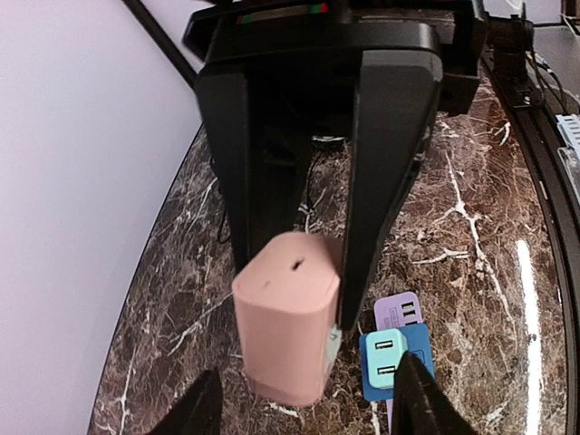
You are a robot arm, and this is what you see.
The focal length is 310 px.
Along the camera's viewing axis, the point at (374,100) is 0.071 m out.
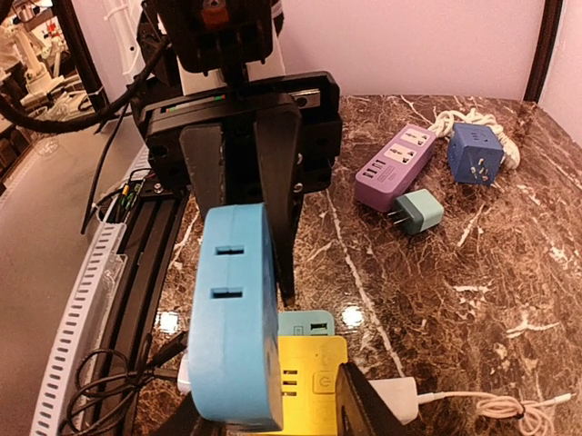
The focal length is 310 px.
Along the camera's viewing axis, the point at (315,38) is 0.520 m out.
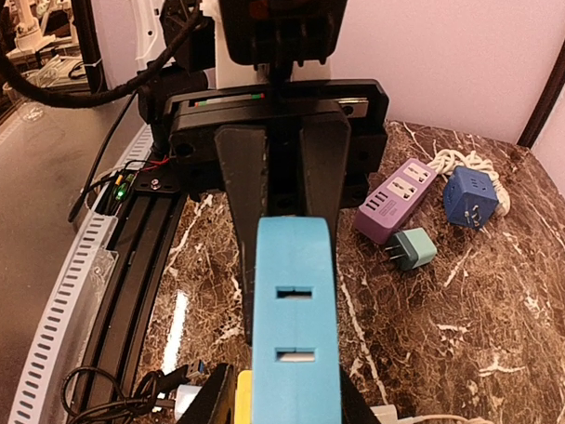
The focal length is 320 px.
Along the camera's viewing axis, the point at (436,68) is 0.549 m out.
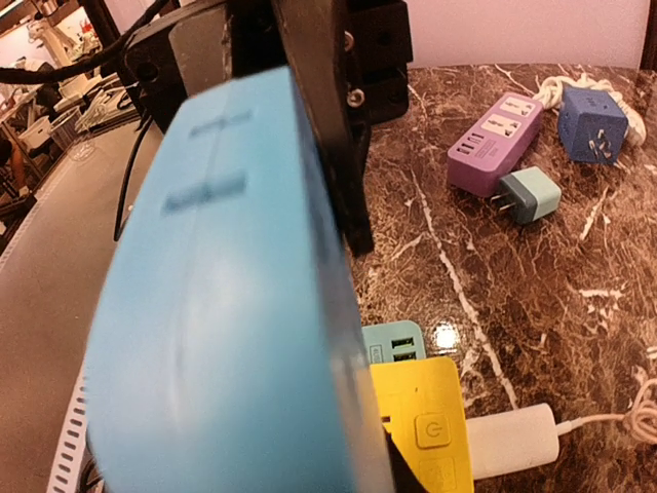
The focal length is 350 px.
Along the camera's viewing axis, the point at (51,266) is 0.383 m out.
